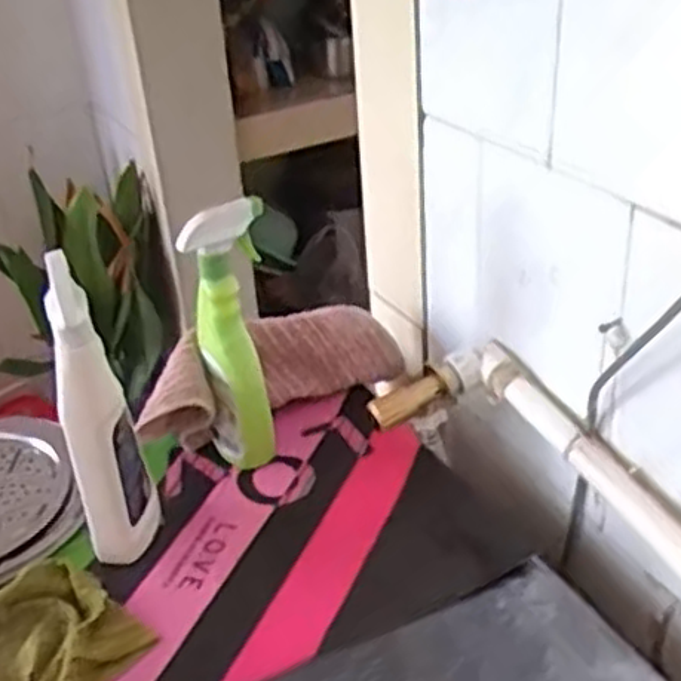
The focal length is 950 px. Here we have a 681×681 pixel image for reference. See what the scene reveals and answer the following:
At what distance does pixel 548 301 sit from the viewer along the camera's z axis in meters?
0.801

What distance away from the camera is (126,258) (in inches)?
72.37

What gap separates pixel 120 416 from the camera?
0.726m

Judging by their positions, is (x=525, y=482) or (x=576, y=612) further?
(x=525, y=482)

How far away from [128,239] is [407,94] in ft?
3.381

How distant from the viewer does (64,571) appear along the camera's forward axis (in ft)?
2.425

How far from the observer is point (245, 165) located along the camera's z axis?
1.790m

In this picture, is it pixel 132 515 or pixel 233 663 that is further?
pixel 132 515

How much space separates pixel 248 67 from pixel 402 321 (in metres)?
0.802

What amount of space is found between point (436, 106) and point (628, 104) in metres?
0.212

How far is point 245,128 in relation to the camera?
1728mm

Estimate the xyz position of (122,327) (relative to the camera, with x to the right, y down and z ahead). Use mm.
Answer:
(-430, -26, 1858)

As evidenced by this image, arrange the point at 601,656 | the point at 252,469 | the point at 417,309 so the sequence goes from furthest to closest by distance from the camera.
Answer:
the point at 417,309, the point at 252,469, the point at 601,656

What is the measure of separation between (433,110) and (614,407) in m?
0.315

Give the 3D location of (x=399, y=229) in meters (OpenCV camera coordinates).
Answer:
(0.059, -0.111, 0.968)

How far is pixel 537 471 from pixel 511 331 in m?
0.143

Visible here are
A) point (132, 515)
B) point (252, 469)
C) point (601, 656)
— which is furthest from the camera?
point (252, 469)

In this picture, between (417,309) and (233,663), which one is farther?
(417,309)

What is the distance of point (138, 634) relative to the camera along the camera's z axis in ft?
2.290

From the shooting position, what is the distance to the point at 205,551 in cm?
77.7

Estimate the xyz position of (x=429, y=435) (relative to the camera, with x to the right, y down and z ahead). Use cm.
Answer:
(8.0, 8.6, 85.9)

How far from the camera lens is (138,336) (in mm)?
1886

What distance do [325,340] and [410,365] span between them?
114 millimetres
